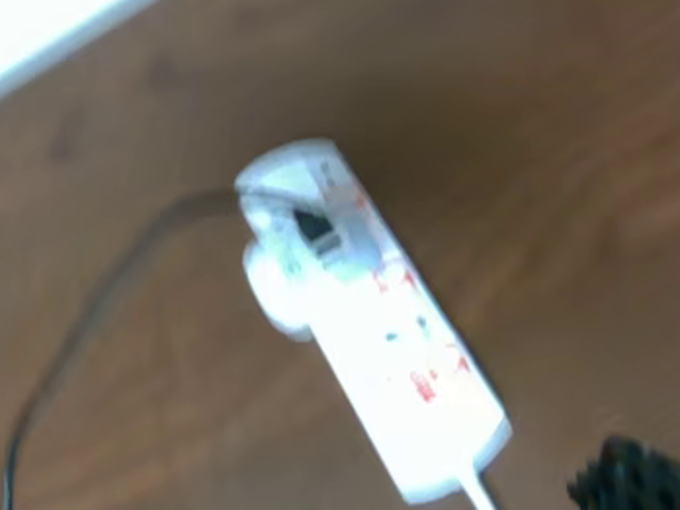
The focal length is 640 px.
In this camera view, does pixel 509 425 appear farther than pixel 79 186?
No

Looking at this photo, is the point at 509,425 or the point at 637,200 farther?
the point at 637,200

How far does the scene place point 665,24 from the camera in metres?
0.412

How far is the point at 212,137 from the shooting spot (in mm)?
438

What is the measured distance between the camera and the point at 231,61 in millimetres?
458

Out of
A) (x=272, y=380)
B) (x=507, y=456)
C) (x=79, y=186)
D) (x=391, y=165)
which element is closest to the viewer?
(x=507, y=456)

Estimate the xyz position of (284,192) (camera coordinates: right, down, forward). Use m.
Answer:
(-0.034, -0.037, 0.379)

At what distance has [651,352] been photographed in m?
0.347

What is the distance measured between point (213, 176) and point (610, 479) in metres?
0.370

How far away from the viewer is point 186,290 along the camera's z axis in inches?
15.79

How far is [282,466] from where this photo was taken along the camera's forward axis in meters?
0.354

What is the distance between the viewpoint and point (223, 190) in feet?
1.385

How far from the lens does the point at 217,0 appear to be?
481 millimetres

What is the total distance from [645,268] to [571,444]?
0.337 ft

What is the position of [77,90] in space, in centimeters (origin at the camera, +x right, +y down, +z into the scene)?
(-20.5, -12.8, 47.5)

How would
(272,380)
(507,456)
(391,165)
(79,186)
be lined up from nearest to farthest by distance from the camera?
1. (507,456)
2. (272,380)
3. (391,165)
4. (79,186)

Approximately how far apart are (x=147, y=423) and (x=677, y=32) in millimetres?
393

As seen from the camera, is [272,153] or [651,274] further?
[272,153]

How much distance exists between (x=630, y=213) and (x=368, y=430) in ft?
0.614

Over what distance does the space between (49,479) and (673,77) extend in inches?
17.51

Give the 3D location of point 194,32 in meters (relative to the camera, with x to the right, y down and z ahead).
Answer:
(-0.111, -0.168, 0.474)

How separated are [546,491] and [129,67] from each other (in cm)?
39.9

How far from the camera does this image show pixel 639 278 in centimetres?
36.2
